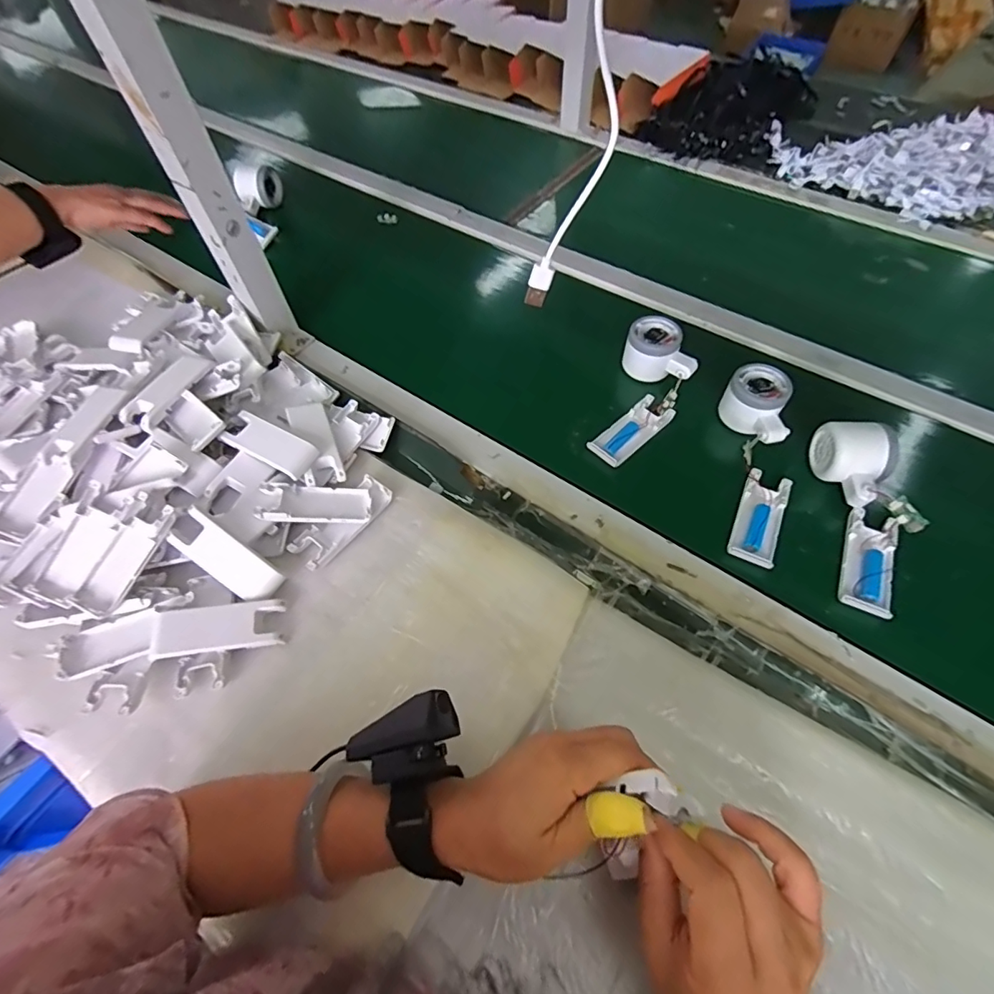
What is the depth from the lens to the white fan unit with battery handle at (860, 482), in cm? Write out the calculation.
Edges: (847, 422), (890, 619)
True size parallel to the image plane ~ 18.7 cm
Size in the image = sqrt((890 - 847)**2 + (619 - 422)**2) = 202 px
Focal length ~ 500 px
Distance from the camera = focal length * true size / size in the image = 500 * 18.7 / 202 = 46.3 cm
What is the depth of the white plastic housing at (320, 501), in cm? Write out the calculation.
Edges: (257, 502), (371, 508)
True size parallel to the image plane ~ 11.0 cm
Size in the image = sqrt((371 - 257)**2 + (508 - 502)**2) = 114 px
Distance from the camera = focal length * true size / size in the image = 500 * 11.0 / 114 = 48.2 cm
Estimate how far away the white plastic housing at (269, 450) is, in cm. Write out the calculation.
Edges: (237, 417), (315, 459)
True size parallel to the image plane ~ 8.8 cm
Size in the image = sqrt((315 - 237)**2 + (459 - 417)**2) = 89 px
Distance from the camera = focal length * true size / size in the image = 500 * 8.8 / 89 = 49.4 cm
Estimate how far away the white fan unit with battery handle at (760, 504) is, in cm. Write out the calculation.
Edges: (755, 363), (755, 565)
True size parallel to the image plane ~ 20.2 cm
Size in the image = 565 - 363 = 202 px
Distance from the camera = focal length * true size / size in the image = 500 * 20.2 / 202 = 50.0 cm
